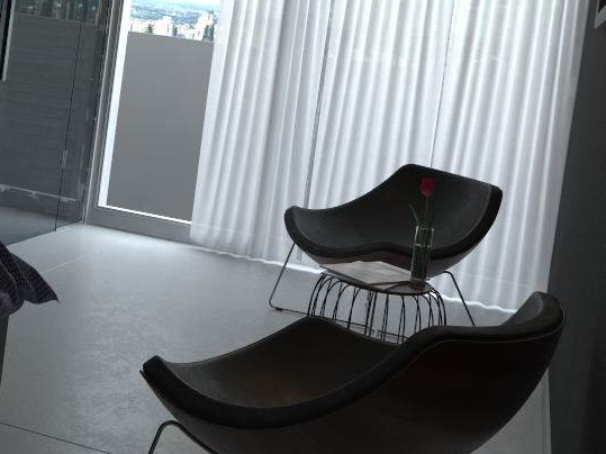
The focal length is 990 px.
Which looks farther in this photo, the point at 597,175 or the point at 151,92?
the point at 151,92

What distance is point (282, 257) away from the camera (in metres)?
5.34

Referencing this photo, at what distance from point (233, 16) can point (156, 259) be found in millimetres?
1329

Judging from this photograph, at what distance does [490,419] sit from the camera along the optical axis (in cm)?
199

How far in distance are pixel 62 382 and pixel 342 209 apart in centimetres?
178

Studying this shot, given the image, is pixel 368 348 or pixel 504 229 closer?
pixel 368 348

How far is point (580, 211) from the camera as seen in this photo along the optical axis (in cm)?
325

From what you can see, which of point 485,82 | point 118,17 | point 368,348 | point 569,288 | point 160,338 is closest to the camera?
point 368,348

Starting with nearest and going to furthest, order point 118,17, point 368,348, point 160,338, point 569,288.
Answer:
point 368,348 → point 569,288 → point 160,338 → point 118,17

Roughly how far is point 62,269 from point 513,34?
2.45 meters

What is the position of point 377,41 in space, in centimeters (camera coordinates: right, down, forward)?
(38, -95, 509)

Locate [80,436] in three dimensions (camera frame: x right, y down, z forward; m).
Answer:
(-0.62, 0.58, 2.82)

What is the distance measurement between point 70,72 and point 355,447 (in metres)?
3.66

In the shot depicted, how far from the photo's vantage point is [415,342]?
1824 millimetres

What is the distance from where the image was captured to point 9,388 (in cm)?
307

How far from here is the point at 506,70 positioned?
494 centimetres

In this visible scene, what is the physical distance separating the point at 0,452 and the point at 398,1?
3.24 meters

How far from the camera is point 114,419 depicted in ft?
9.77

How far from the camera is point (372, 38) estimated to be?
199 inches

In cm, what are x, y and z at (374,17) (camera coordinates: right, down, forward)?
(37, -106, 502)

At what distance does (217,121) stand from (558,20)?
5.87 feet

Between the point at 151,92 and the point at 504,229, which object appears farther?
the point at 151,92

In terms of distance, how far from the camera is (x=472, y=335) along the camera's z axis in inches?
72.9
